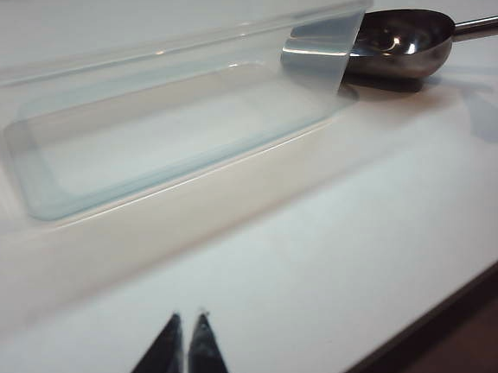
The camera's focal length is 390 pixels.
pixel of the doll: doll not found
